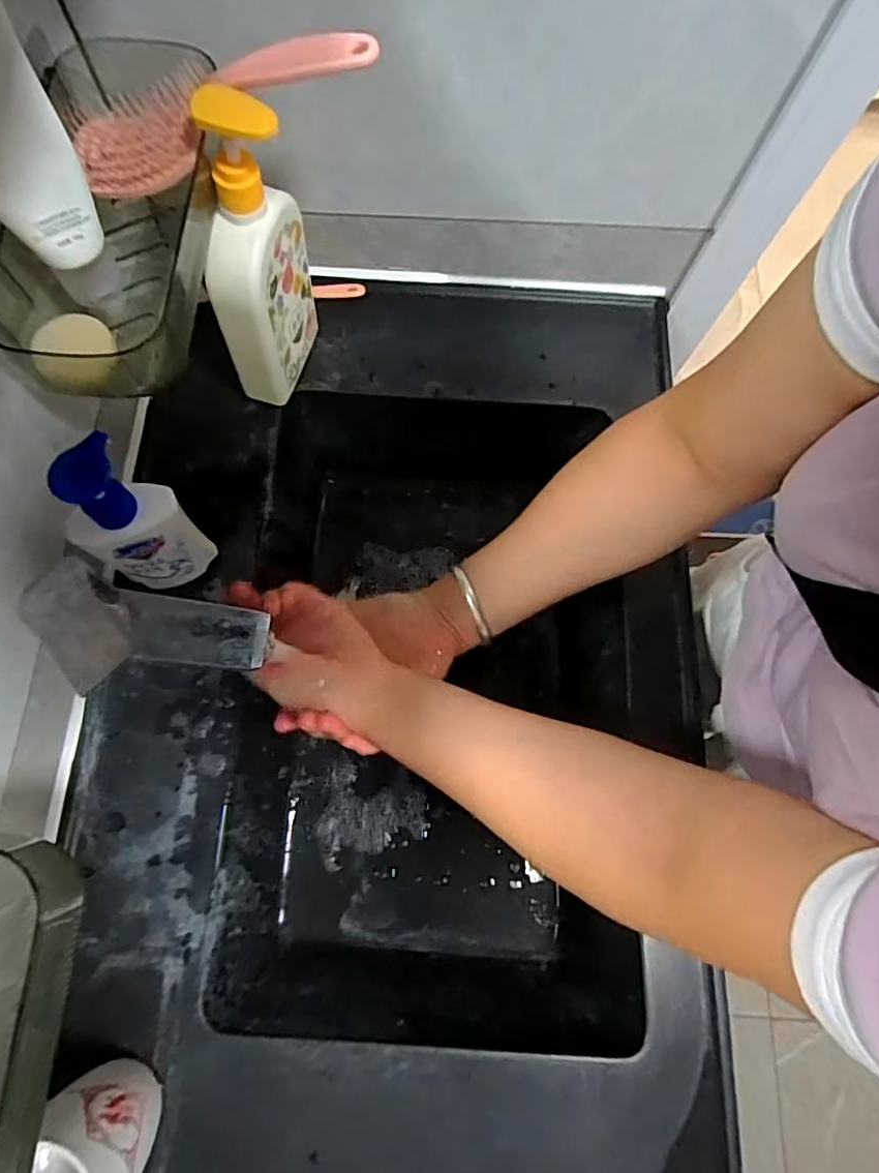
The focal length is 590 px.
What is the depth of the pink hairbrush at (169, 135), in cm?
37.4
